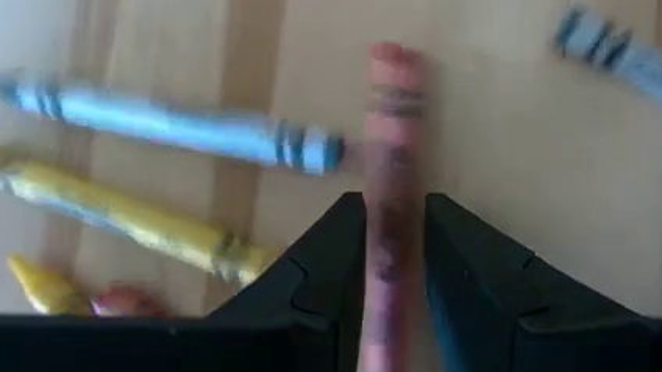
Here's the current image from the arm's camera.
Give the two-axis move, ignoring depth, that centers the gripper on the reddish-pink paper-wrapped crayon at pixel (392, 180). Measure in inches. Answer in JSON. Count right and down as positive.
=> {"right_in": 0.0, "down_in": -0.2}
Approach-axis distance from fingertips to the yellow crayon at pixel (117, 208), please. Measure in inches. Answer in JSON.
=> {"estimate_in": 0.3}
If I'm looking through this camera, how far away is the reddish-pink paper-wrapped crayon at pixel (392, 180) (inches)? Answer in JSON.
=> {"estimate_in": 4.5}
